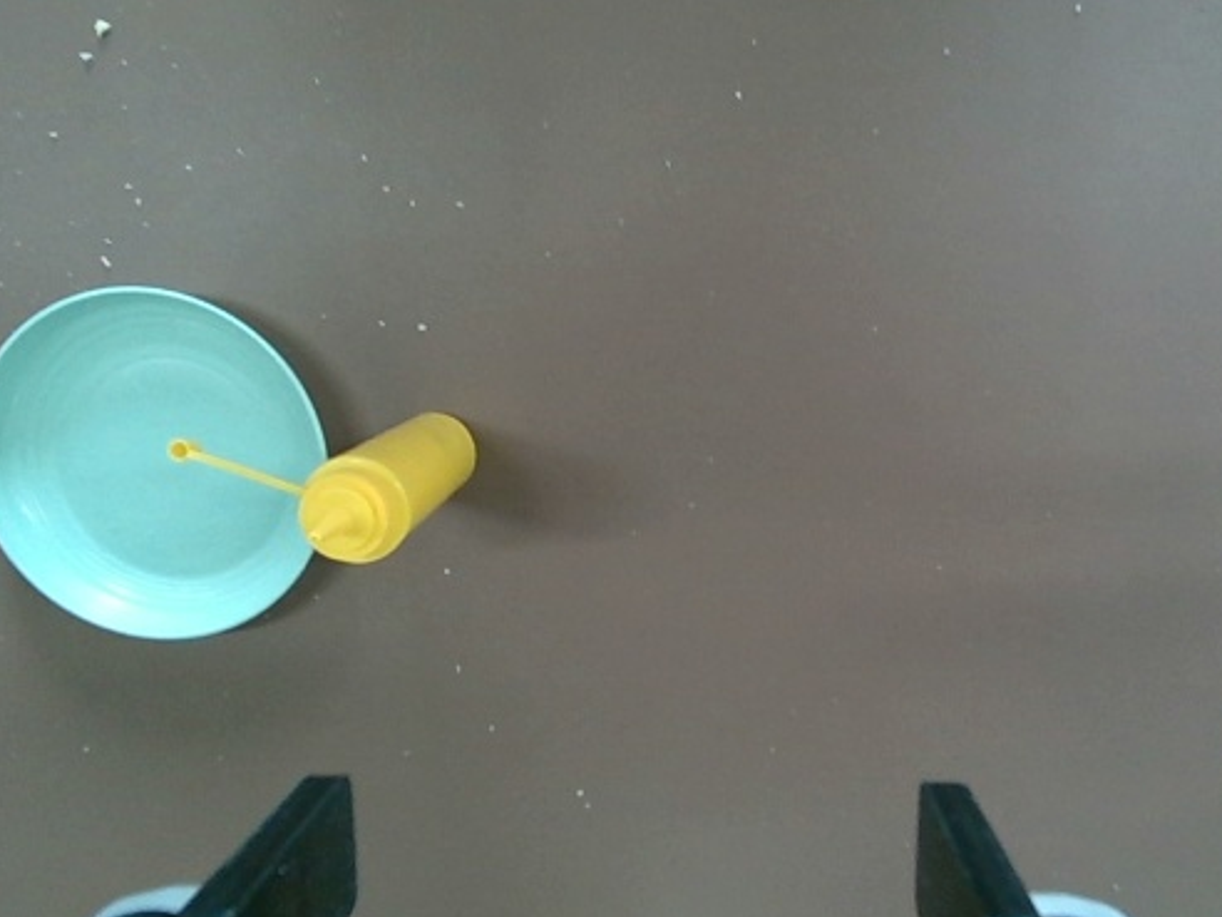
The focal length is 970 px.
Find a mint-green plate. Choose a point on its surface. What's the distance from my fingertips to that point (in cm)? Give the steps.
Where the fingertips would meet: pixel (646, 804), depth ≈ 16.4 cm
Mint-green plate: pixel (147, 460), depth ≈ 54.9 cm
Forward = object depth − fingertip depth = 54.9 − 16.4 = 38.5 cm
Right of the fingertips ≈ -31.2 cm
Down from the fingertips ≈ -5.6 cm
Distance = √(forward² + right² + down²) = √(38.5² + (-31.2)² + (-5.6)²) = 49.9 cm
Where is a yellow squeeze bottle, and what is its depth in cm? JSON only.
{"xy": [388, 490], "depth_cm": 41.4}
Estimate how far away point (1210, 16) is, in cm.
51.1
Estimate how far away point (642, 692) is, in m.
0.578
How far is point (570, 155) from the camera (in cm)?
52.3
